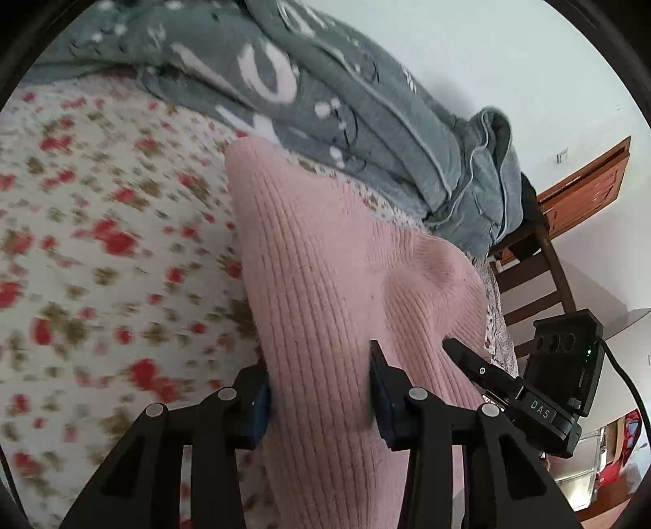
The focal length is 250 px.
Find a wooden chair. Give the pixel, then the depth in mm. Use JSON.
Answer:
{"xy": [525, 272], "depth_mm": 625}

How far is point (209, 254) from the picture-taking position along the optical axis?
0.186m

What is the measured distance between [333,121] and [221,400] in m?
0.353

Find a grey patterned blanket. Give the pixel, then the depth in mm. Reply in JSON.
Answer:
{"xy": [326, 102], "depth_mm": 275}

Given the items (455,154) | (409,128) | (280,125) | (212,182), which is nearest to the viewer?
(212,182)

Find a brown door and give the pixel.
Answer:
[586,183]

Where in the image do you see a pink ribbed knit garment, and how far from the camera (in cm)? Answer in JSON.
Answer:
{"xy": [326, 265], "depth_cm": 11.6}

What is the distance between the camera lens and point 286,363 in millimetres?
96

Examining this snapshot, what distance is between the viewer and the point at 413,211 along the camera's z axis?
504mm

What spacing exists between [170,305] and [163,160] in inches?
5.81

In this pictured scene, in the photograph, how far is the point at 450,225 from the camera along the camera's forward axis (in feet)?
1.711

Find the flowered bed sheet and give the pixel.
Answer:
(102,244)

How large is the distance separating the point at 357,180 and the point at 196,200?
282mm

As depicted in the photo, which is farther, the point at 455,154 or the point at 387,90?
the point at 455,154

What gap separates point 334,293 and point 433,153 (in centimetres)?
41.1

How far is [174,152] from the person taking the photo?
0.644 ft

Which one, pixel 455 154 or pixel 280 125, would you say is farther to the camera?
pixel 455 154

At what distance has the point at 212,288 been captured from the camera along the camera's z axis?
0.574 feet

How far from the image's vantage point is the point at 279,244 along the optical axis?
114 millimetres

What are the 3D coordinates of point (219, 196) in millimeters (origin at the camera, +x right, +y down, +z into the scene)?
(-97, -83, 216)

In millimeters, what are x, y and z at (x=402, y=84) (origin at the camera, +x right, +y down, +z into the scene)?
(173, -424, 390)

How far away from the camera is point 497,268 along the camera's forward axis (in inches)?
28.47
